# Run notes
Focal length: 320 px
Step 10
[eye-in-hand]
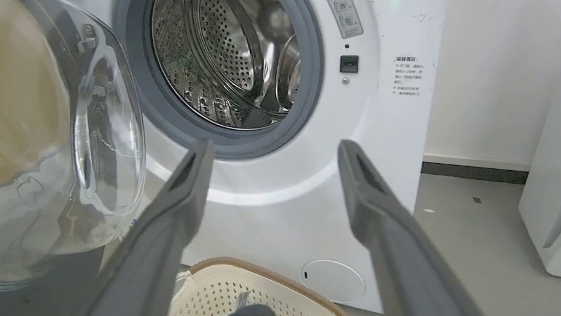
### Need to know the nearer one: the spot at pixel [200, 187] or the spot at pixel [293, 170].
the spot at pixel [200, 187]

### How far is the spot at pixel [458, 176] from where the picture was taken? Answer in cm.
roughly 94.2cm

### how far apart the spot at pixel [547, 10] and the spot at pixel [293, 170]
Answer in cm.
roughly 67.2cm

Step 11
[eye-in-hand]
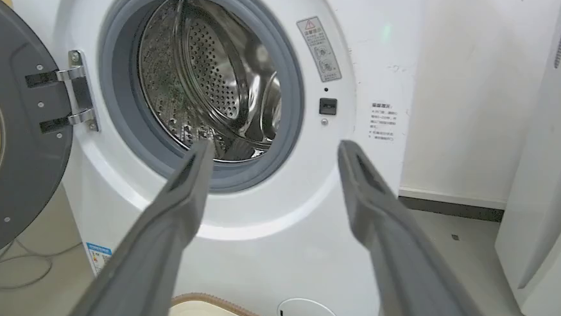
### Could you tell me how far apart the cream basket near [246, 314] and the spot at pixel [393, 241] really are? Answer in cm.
roughly 51.3cm

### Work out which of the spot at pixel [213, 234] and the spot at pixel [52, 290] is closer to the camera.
the spot at pixel [213, 234]

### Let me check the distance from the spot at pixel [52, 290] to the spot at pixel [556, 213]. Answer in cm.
roughly 106.5cm

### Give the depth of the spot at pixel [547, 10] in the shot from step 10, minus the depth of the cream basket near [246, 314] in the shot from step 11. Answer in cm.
13.3cm

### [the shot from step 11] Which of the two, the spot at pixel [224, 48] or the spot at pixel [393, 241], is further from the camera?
the spot at pixel [224, 48]

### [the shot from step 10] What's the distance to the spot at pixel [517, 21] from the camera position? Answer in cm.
roughly 68.5cm

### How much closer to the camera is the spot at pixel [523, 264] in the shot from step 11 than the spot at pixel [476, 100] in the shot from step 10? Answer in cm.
15.0cm

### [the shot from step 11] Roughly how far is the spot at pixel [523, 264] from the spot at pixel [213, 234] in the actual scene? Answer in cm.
roughly 62.1cm

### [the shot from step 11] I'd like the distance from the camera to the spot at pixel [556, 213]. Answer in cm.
roughly 56.7cm

